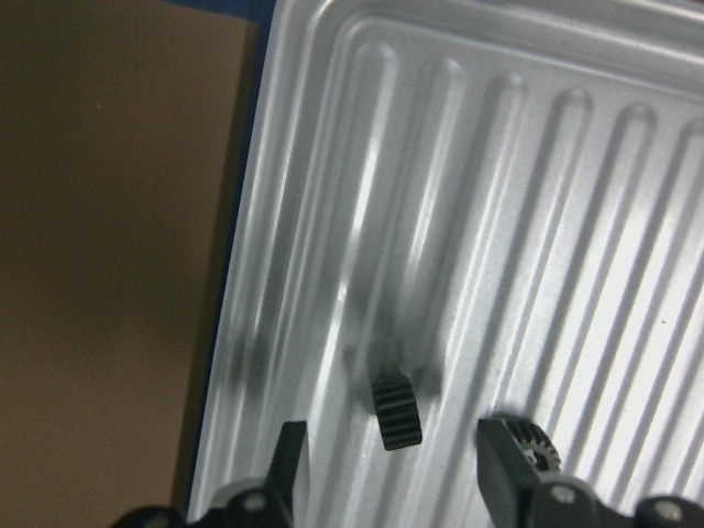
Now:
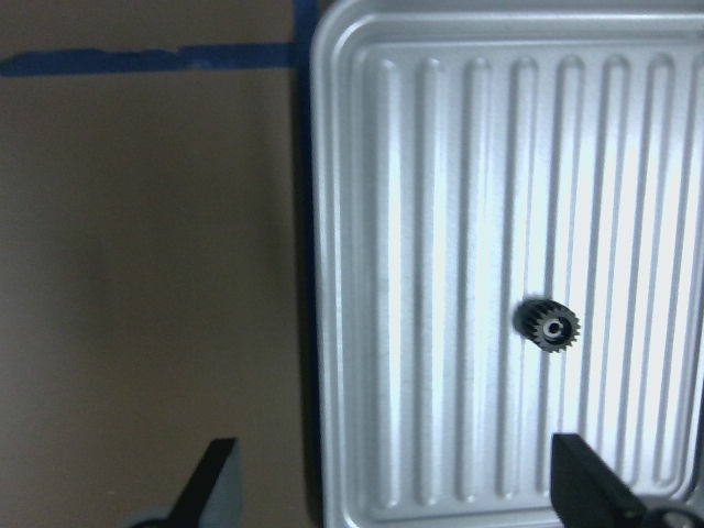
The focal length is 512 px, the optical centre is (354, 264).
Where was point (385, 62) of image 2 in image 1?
[384, 45]
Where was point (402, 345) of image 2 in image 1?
[316, 430]
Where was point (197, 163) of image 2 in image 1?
[92, 120]
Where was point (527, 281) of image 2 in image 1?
[503, 388]
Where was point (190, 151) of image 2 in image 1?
[87, 101]
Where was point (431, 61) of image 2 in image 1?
[447, 60]
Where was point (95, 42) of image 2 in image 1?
out of view
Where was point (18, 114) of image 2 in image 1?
out of view
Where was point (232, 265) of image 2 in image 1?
[112, 269]
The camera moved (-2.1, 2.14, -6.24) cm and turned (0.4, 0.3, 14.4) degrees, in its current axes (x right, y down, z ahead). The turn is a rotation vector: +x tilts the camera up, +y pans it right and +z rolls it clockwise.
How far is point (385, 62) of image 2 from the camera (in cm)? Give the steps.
Same point in image 1: (384, 45)
Lens distortion: small
Without the rotation = (384, 45) rotated by (-0.4, -0.3, -14.4) degrees = (326, 49)
Shift in x = 326 - 385 = -59 px
Pixels from centre = 326 - 354 = -28 px
Depth = (focal length * move right - pixels from centre * move ahead) / shift = (512 * (-2.1) - (-28) * (-6.24)) / (-59) = (-1075.2 - 174.72) / (-59) = -1249.92 / (-59) = 21.2 cm
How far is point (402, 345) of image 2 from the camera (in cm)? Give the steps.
Same point in image 1: (316, 430)
Lens distortion: small
Without the rotation = (316, 430) rotated by (-0.4, -0.3, -14.4) degrees = (356, 439)
Shift in y = 439 - 345 = 94 px
Pixels from centre = 439 - 264 = 175 px
Depth = (focal length * move down - pixels from centre * move ahead) / shift = (512 * 2.14 - 175 * (-6.24)) / 94 = (1095.68 - (-1092)) / 94 = 2187.68 / 94 = 23.3 cm
